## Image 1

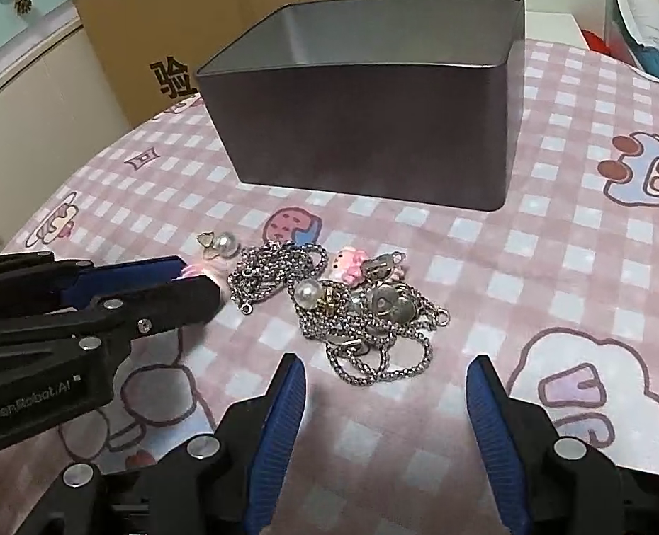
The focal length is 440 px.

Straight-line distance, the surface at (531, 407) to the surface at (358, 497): 58mm.
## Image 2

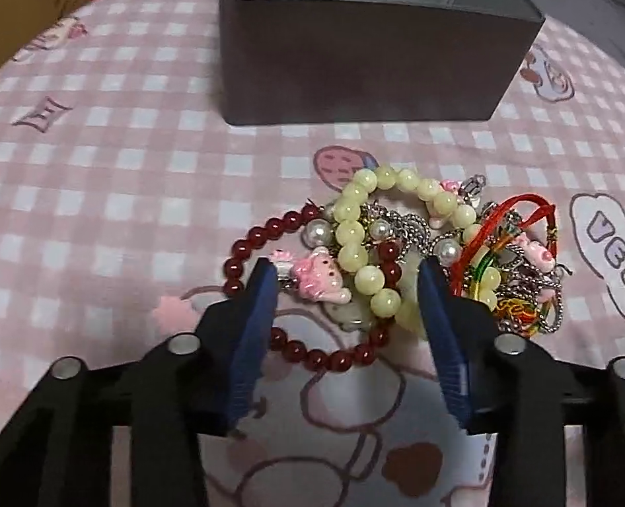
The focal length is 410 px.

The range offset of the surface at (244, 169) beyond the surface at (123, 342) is 36mm.
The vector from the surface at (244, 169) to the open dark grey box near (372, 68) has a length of 68mm.
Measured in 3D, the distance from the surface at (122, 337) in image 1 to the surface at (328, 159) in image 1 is 115mm.
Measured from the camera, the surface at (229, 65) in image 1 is 189mm away.
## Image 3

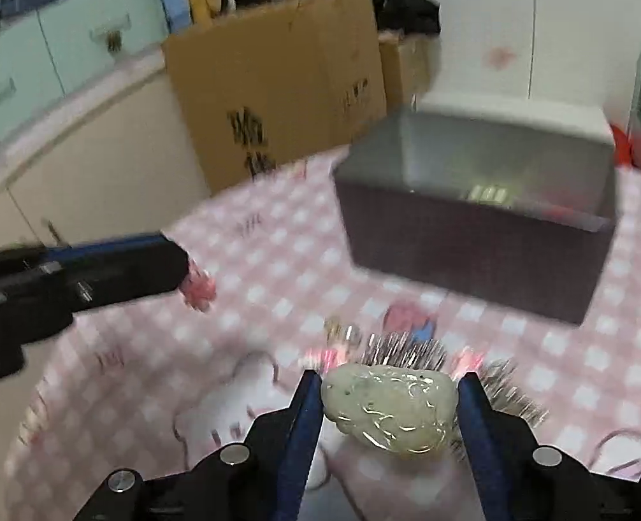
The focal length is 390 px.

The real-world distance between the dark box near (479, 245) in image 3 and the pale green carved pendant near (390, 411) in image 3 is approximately 98mm.
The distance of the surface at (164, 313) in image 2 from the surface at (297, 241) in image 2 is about 56mm.
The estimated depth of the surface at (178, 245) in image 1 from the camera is 211mm.
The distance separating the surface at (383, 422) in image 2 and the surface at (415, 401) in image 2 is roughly 14mm.
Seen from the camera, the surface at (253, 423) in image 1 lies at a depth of 89mm.
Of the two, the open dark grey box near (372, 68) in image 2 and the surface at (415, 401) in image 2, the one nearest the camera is the surface at (415, 401) in image 2.
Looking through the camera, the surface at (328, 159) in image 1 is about 192mm away.
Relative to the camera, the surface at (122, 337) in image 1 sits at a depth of 126mm.
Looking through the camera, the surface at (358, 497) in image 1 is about 117mm away.
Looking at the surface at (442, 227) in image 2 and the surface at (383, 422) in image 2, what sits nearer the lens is the surface at (383, 422) in image 2.
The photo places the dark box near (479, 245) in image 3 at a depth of 173mm.
